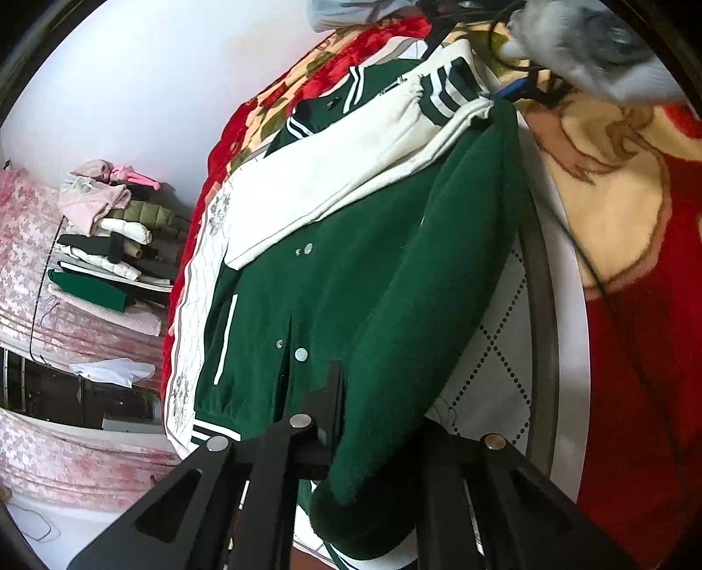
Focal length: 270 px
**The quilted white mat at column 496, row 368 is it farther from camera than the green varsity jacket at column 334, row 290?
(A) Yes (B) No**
B

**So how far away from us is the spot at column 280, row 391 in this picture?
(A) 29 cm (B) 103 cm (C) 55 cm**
A

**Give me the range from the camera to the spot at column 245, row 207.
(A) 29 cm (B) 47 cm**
B

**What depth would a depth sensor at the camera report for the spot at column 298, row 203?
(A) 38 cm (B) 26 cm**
A

